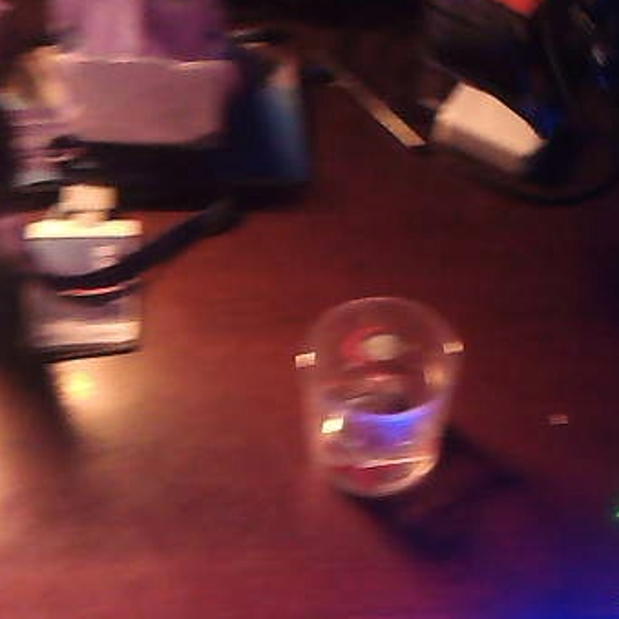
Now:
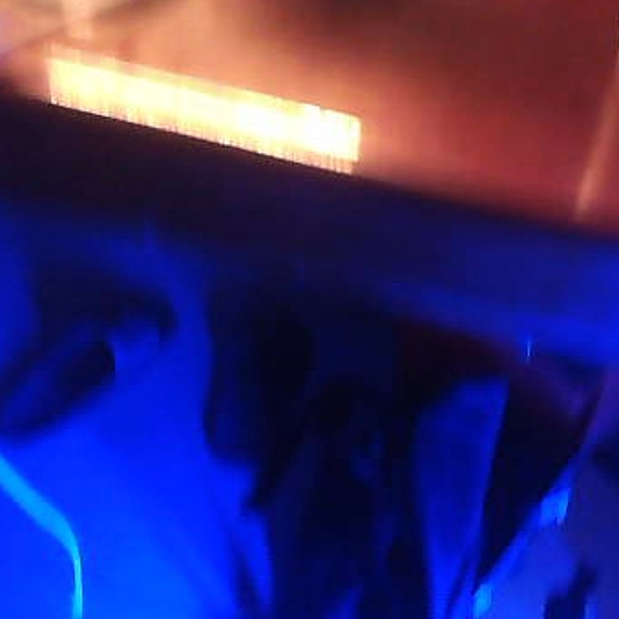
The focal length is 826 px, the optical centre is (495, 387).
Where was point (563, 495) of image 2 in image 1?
hidden
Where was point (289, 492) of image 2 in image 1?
hidden
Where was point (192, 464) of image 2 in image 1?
hidden
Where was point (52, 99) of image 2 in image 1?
out of view
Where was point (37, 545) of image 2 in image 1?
out of view
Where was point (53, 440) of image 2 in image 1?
out of view
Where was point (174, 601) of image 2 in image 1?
out of view
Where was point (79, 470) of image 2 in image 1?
out of view
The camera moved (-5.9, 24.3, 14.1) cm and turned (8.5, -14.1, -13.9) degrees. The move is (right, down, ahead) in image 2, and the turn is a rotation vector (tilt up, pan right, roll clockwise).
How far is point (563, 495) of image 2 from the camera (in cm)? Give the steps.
Same point in image 1: hidden, so can't triangulate
Estimated depth ≈ 84.7 cm
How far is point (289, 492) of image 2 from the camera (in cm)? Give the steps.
Same point in image 1: hidden, so can't triangulate
Estimated depth ≈ 110.1 cm
